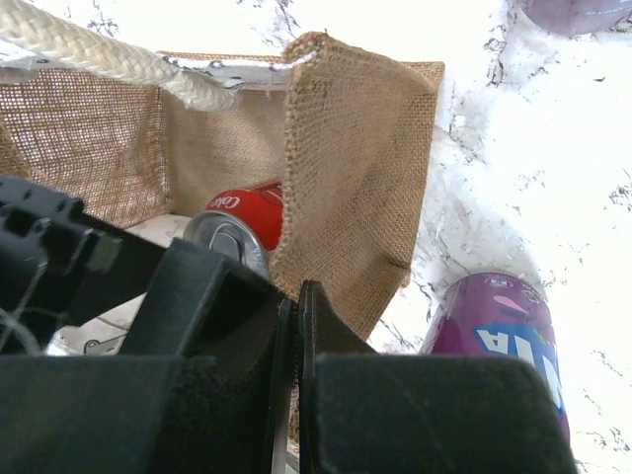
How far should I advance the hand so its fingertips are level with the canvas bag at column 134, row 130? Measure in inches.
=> 6.8 in.
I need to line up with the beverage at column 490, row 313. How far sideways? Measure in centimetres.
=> 8.8 cm to the right.
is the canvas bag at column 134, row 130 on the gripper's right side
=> No.
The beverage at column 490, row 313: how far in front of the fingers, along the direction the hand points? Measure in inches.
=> 0.3 in.
